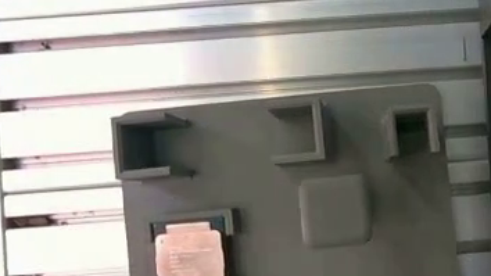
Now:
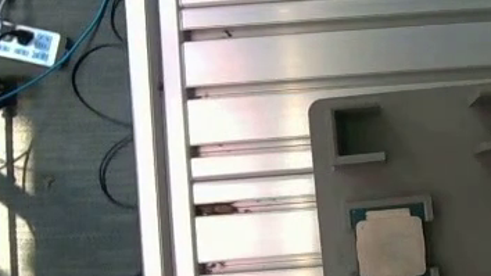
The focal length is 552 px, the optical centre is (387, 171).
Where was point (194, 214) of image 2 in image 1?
[6, 227]
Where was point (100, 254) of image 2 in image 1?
hidden
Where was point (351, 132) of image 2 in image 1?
[158, 144]
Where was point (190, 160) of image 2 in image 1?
[2, 172]
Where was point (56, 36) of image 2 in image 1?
out of view
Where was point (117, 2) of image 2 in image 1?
hidden
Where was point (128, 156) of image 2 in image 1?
hidden
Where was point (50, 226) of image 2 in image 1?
out of view
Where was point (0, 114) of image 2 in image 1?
out of view
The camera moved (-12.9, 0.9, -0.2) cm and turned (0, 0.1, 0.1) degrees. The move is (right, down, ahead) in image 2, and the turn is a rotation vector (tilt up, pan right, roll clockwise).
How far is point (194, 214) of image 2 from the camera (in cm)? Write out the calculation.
In image 1: (6, 227)
Lens distortion: too large to triangulate
Estimated depth: about 37.3 cm
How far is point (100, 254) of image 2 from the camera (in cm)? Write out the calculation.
In image 1: hidden, so can't triangulate
Estimated depth: about 117.4 cm
